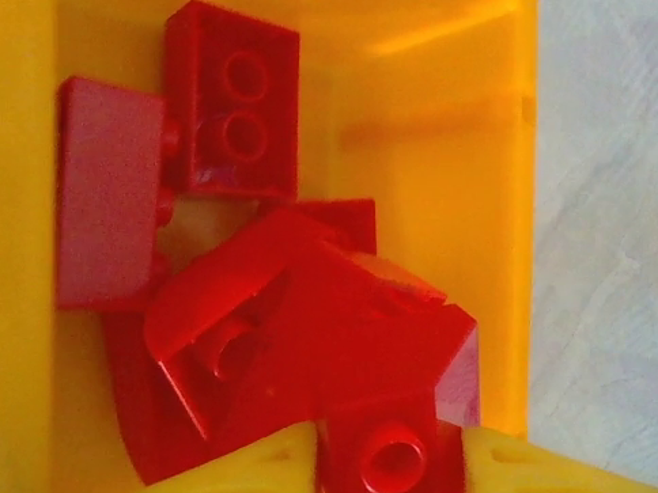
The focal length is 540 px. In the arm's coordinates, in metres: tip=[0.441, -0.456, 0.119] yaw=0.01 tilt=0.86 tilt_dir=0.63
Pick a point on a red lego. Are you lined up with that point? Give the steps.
Red lego: at (400, 477)
Spot straight below the gripper: (393, 456)
Gap right in the image ~ -0.007 m
Gap up in the image ~ 0.001 m
Image right, in the arm's axes = (cos(yaw), sin(yaw)) = (cos(0.01), sin(0.01)) = (1.000, 0.010)
Image up, in the arm's axes = (-sin(yaw), cos(yaw)) = (-0.010, 1.000)
Move = gap right * image right + gap up * image up = -0.007 * (1.000, 0.010) + 0.001 * (-0.010, 1.000) = (-0.007, 0.001) m
Goal = tip + move = (0.441, -0.456) + (-0.007, 0.001) = (0.434, -0.455) m
Length of the move = sqrt((-0.007)**2 + 0.001**2) = 0.007 m
Lined up (within 0.02 m)? 0.007 < 0.02, so yes
